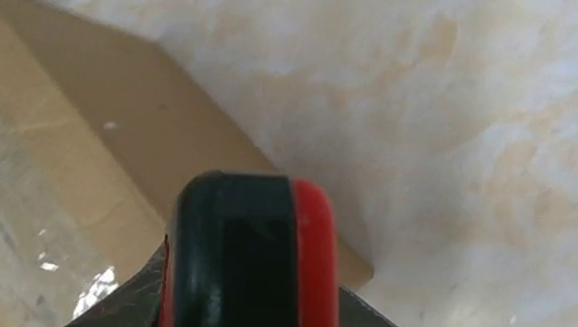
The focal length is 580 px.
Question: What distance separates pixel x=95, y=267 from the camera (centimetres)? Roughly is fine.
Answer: 19 centimetres

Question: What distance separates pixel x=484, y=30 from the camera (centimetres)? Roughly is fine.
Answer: 25 centimetres

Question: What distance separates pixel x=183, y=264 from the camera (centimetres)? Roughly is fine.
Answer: 8 centimetres

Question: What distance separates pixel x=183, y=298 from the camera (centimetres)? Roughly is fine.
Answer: 7 centimetres

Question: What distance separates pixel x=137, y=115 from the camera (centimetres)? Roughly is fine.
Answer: 23 centimetres

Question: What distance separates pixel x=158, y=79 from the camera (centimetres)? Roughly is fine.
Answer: 27 centimetres

